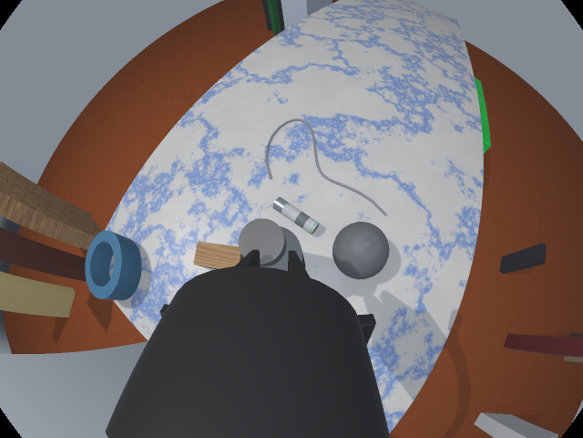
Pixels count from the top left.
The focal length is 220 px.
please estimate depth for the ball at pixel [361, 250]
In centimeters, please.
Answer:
20.8 centimeters
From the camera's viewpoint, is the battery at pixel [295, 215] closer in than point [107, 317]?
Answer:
Yes
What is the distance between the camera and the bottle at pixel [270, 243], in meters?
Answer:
0.134 meters
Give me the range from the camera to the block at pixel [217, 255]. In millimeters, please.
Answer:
263 millimeters
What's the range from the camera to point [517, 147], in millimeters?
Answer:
1172 millimeters
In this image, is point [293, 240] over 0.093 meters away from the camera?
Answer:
Yes
